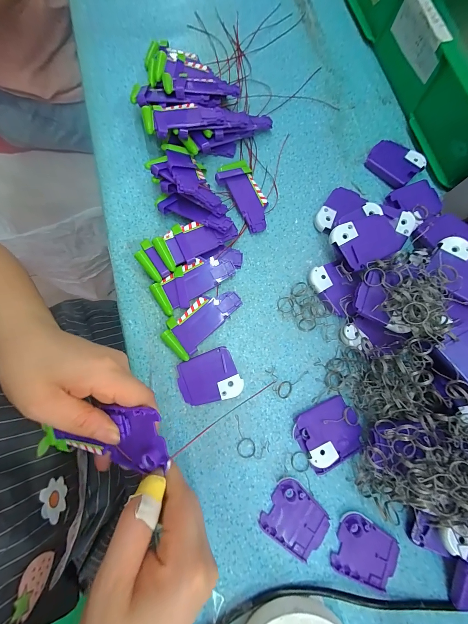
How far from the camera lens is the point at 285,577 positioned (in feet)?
0.799

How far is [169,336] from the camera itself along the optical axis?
27.6 centimetres

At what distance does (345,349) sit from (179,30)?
0.470 m

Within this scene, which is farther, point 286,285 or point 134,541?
point 286,285

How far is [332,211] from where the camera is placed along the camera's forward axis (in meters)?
0.309

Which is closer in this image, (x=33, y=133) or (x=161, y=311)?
(x=161, y=311)

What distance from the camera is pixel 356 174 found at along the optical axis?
1.092 feet

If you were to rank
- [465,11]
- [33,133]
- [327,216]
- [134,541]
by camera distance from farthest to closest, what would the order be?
[33,133]
[465,11]
[327,216]
[134,541]

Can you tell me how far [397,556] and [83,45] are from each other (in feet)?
2.296

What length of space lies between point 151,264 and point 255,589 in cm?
32.2

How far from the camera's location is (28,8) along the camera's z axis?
433 mm

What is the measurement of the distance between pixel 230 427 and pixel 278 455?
0.184 ft

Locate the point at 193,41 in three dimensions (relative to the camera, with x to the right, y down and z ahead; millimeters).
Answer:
(-54, -365, 358)

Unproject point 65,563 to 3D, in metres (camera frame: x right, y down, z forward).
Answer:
(-0.169, 0.252, 0.266)

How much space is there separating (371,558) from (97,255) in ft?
2.668

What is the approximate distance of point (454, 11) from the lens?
1.274 ft

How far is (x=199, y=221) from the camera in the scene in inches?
11.39

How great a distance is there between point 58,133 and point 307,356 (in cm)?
71.2

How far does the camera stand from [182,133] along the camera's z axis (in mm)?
301

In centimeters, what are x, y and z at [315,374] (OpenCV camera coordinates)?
(8.8, 6.7, 28.5)

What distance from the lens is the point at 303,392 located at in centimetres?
28.1

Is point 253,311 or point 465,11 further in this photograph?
point 465,11

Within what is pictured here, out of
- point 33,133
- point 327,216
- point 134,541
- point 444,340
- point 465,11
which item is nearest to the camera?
point 134,541
